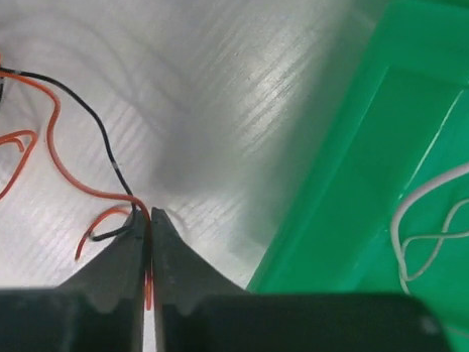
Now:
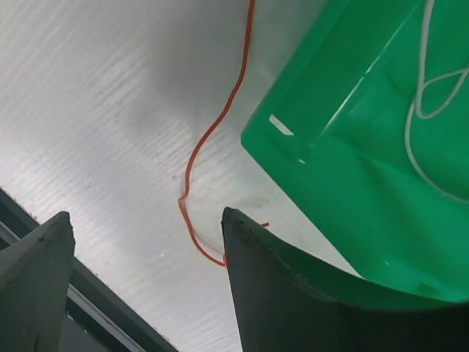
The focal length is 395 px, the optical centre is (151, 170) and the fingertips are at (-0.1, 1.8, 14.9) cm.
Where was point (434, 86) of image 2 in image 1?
[413, 245]
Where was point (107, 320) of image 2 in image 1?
out of view
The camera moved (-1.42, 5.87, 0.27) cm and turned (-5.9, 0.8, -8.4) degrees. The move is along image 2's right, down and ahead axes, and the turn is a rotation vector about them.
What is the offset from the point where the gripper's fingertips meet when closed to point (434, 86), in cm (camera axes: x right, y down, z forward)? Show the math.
Match in image 1: (413, 245)
Lens distortion: small
With the camera's turn undone = (413, 245) rotated by (5.9, -0.8, 8.4) degrees = (390, 239)
Shift in y = 239 - 86 = 153 px
Pixels from centre = 239 - 170 = 69 px
Depth = (focal length × move down - pixels from centre × move ahead) / shift = (395 × 5.87 - 69 × 0.27) / 153 = (2318.65 - 18.63) / 153 = 2300.02 / 153 = 15.0 cm
Right of the camera ≈ 10.9 cm
Down from the camera ≈ -3.2 cm
From the fingertips = (right, down, depth) - fingertips = (10.9, -3.2, 15.0) - (-0.1, 1.8, 14.9) = (11.0, -5.0, 0.1) cm
Between the fingers? no
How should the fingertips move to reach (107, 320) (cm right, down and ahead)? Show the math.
Match in image 1: out of view, so can't triangulate
Estimated depth ≈ 25.3 cm
Right of the camera = (x - centre x) × depth / focal length = (107 - 151) × 25.3 / 395 = -2.8 cm
Down from the camera = (y - centre y) × depth / focal length = (320 - 170) × 25.3 / 395 = 9.6 cm
From the fingertips = (right, down, depth) - fingertips = (-2.8, 9.6, 25.3) - (-0.1, 1.8, 14.9) = (-2.7, 7.8, 10.4) cm
Between the fingers? no
